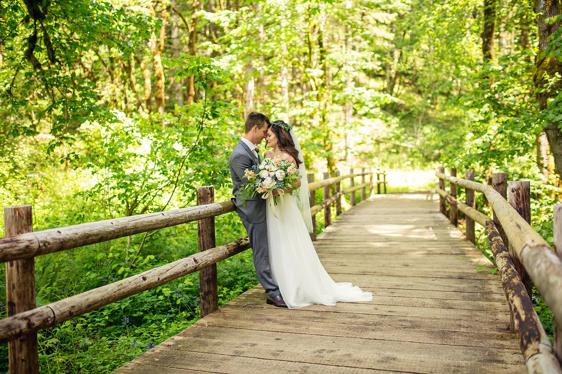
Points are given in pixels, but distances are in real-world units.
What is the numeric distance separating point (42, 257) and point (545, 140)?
10.9m

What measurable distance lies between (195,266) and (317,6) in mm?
8319

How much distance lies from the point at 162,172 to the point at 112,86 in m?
9.92

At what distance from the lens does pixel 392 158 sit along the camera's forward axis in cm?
2728

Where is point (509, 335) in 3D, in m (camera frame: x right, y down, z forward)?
(1.71, 1.11, 3.05)

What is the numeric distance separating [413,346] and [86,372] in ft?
8.43

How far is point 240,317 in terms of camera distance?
3738 millimetres

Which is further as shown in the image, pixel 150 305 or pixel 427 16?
pixel 427 16

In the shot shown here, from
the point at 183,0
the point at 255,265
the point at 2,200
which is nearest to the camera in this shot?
the point at 255,265

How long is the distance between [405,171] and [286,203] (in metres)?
23.8

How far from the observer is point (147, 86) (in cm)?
1404

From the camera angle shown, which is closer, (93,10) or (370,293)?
(370,293)

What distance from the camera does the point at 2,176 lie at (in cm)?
884

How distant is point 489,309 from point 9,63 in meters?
9.26

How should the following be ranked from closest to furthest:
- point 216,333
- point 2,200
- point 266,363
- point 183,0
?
1. point 266,363
2. point 216,333
3. point 2,200
4. point 183,0

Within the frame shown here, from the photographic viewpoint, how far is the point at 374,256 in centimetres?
611

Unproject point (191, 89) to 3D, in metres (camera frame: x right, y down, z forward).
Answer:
(-3.00, -3.27, 13.67)

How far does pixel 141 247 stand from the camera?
18.6ft

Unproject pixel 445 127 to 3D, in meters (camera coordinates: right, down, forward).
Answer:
(10.87, -3.92, 27.03)

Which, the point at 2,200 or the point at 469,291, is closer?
the point at 469,291

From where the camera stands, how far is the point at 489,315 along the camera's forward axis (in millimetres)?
3520

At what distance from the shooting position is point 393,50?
28344 mm

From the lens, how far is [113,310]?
4742 mm
